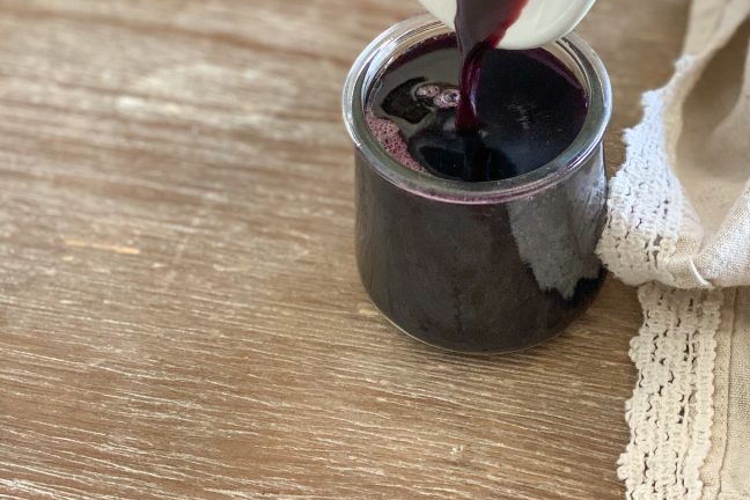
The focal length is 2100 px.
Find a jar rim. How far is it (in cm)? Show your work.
Pixel: (473, 189)
Edges: (343, 105), (605, 127)
Span in pixels = √((605 − 343)² + (127 − 105)²) = 263 px
Physical span ≈ 7.4 cm
Depth = focal length × physical span / span in pixels = 2100 × 7.4 / 263 = 59.1 cm
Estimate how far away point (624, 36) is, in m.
0.709
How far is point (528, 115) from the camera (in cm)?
59.4
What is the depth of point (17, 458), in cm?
57.4
